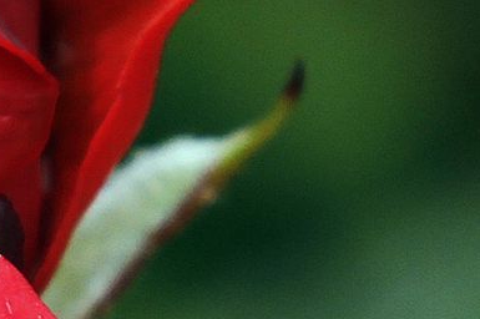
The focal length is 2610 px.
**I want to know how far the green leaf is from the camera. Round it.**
10cm

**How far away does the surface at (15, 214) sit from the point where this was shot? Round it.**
8cm

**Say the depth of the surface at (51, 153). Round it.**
8cm

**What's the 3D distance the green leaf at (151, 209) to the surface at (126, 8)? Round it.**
2cm

